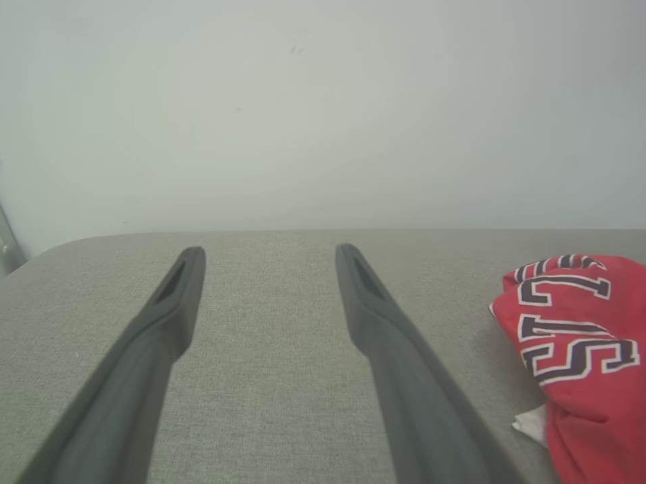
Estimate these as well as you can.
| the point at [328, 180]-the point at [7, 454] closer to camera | The point at [7, 454] |
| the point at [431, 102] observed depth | 23.8 inches |
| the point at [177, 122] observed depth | 22.9 inches |
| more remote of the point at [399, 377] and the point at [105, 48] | The point at [105, 48] |
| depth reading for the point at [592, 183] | 27.7 inches |
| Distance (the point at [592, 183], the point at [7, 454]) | 37.4 inches |
